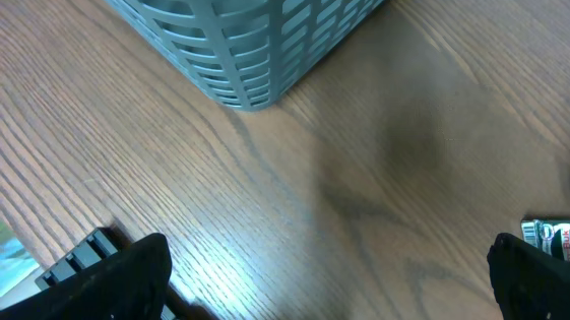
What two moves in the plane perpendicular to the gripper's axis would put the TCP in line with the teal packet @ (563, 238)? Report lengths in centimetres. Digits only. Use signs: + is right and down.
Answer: (+23.6, +16.2)
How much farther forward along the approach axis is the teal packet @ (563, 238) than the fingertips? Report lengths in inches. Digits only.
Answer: 7.1
